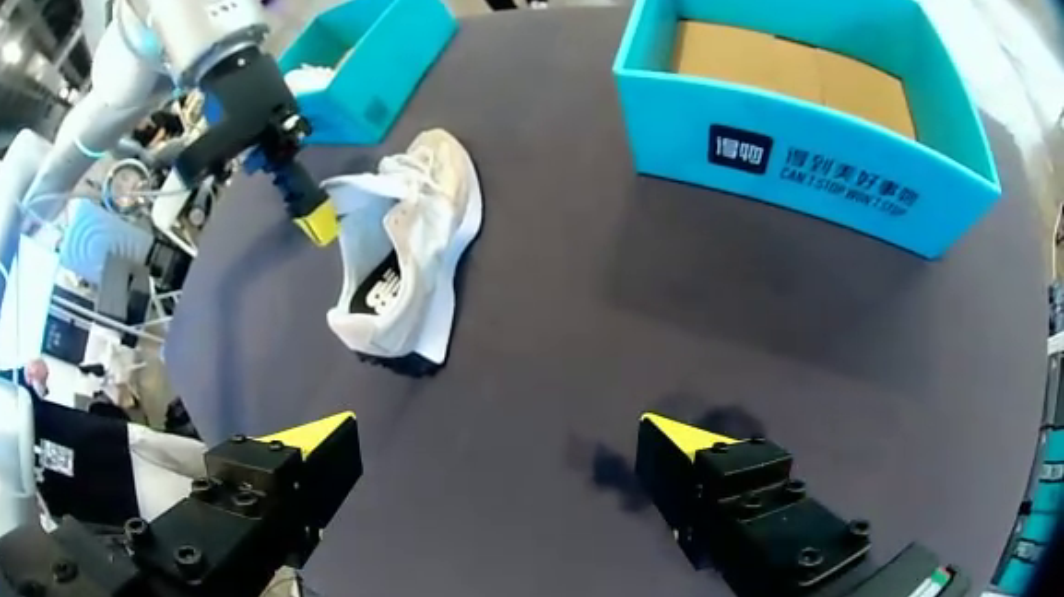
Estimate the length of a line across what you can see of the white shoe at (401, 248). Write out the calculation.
Physical span ≈ 13.5 cm
Opposite edges: (342, 250), (467, 246)
Span in pixels = sqrt((467 - 342)^2 + (250 - 246)^2) = 125 px
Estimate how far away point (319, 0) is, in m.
3.391
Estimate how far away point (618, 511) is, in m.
0.280
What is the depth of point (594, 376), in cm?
33.3
